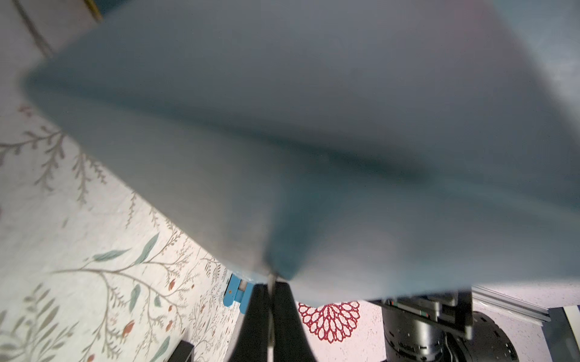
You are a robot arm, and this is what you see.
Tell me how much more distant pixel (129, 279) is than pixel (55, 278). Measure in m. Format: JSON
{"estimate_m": 0.048}
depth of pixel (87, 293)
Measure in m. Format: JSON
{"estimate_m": 0.123}
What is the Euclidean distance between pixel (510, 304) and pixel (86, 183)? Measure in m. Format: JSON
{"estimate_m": 1.123}
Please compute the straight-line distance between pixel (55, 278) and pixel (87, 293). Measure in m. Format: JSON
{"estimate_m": 0.025}
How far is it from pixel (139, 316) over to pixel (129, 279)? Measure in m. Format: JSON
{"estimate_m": 0.043}
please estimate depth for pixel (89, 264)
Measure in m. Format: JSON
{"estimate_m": 0.120}
